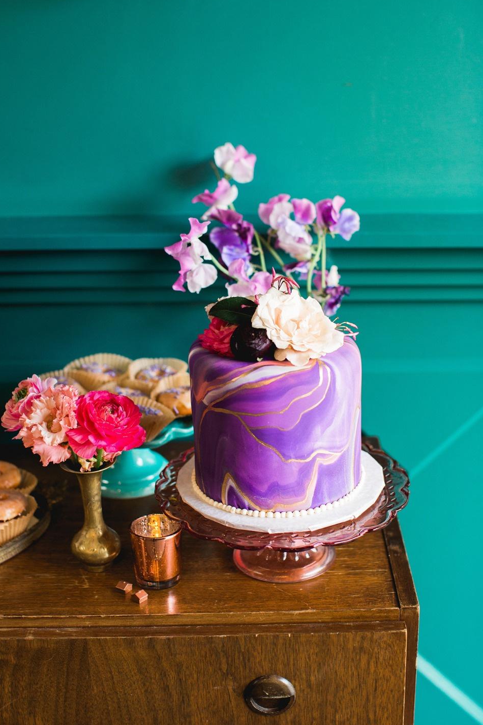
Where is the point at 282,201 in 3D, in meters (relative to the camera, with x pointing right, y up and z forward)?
(0.07, 0.29, 1.17)

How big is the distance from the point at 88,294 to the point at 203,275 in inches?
13.8

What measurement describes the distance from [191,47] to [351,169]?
37cm

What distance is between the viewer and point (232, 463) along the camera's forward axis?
0.81 meters

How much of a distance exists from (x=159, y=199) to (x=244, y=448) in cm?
66

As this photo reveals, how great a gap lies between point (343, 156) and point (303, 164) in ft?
0.25

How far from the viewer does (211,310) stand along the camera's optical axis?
0.82 metres

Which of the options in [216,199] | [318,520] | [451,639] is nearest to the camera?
[318,520]

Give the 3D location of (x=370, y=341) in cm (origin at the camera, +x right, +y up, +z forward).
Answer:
(26, 4, 132)

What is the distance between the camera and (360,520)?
0.81 m

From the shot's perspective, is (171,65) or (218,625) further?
(171,65)

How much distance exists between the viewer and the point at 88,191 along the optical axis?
4.19 ft

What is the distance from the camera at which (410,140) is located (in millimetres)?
1239

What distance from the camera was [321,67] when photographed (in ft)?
4.00

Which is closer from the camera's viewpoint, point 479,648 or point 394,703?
point 394,703

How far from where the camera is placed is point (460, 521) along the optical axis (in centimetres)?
140

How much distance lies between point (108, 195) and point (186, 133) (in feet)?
0.63

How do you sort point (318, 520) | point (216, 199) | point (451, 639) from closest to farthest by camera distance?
1. point (318, 520)
2. point (216, 199)
3. point (451, 639)

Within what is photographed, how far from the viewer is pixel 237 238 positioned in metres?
1.18

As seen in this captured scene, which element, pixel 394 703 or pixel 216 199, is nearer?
pixel 394 703

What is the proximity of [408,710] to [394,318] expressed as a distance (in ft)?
2.34

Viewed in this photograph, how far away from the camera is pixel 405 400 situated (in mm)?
1346

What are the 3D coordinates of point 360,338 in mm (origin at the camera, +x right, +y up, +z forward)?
(241, 48, 1322)
